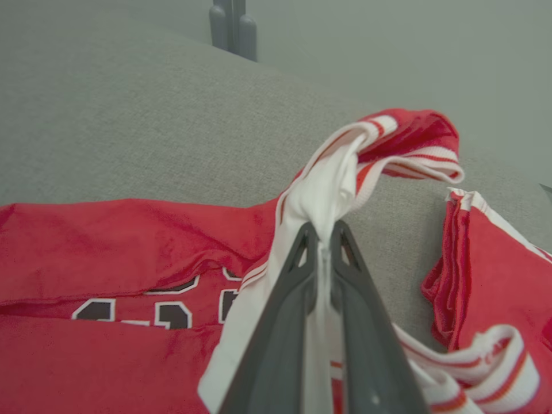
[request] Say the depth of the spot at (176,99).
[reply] 31.0 cm
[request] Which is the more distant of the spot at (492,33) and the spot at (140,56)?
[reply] the spot at (492,33)
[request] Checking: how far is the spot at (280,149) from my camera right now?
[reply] 29.1 cm
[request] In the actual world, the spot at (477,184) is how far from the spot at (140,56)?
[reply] 42.2 cm
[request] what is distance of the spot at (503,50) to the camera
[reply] 48.0 cm
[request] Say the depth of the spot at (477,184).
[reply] 30.9 cm
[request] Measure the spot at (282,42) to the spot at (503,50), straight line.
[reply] 45.9 cm
